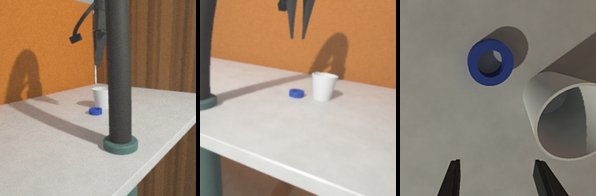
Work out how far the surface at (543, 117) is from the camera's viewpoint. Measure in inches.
12.1 inches
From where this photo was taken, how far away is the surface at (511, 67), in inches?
10.6 inches
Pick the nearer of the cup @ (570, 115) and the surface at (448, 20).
the surface at (448, 20)
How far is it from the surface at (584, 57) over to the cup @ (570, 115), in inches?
3.0 inches
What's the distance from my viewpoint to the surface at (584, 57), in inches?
11.9 inches
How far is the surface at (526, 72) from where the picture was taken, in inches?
11.6 inches
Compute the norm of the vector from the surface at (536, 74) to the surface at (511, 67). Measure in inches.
1.8 inches
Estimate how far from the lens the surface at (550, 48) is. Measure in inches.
11.4 inches
